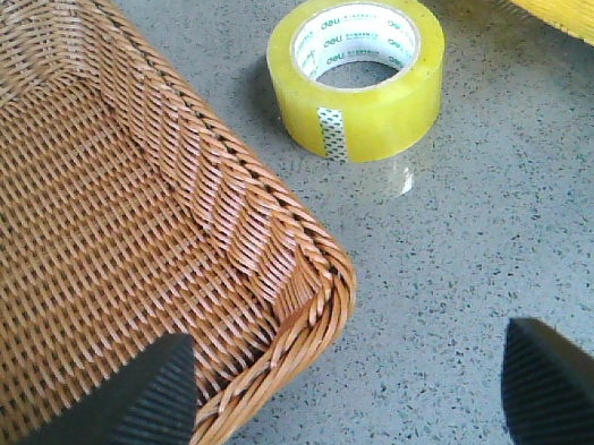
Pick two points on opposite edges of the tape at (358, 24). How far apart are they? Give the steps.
Real size: about 10.4 cm
Edge pixels: (271, 75), (441, 75)
Apparent size = 441 - 271 = 170 px
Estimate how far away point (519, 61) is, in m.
0.392
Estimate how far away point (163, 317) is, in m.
0.297
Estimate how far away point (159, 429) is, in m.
0.091
